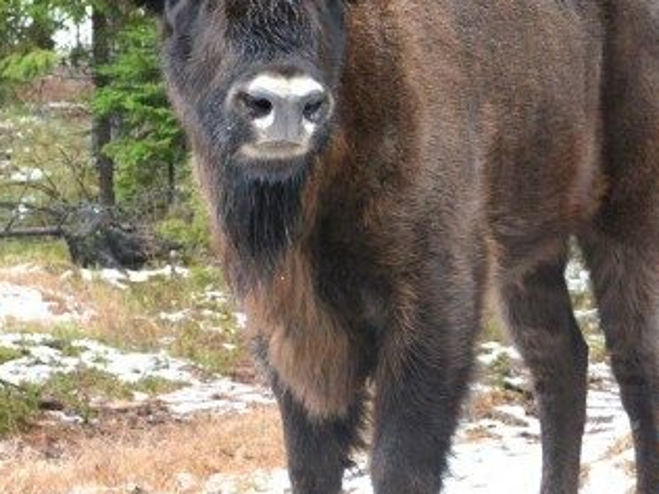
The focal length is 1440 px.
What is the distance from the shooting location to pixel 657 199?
6.48 m

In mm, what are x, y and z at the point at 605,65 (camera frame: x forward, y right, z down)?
(6391, 1238, -812)

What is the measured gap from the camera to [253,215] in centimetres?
436

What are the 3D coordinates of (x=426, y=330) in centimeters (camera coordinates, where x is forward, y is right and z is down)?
(437, 29, 25)

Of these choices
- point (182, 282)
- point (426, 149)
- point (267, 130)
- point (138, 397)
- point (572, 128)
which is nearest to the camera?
point (267, 130)

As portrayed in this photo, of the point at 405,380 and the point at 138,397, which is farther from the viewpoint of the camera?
the point at 138,397

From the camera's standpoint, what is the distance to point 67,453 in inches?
323

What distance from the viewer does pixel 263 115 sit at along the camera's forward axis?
3.82m

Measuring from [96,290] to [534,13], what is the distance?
8721mm

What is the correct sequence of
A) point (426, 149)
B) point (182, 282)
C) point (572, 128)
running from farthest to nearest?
point (182, 282) > point (572, 128) > point (426, 149)

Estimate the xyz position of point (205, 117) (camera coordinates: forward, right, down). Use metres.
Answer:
(4.37, -0.38, -0.39)

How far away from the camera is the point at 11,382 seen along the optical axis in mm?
9643

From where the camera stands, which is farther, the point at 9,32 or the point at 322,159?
the point at 9,32

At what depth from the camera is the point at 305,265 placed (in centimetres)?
443

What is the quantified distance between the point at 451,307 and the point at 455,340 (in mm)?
104

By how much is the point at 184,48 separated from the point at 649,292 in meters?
2.75

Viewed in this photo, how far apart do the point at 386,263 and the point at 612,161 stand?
2.29 m

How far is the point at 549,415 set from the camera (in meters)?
5.99

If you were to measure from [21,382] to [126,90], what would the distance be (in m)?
5.04

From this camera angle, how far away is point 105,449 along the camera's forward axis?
798cm

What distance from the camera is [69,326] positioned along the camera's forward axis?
12034mm

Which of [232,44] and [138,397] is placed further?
[138,397]

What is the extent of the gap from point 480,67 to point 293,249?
3.91 feet
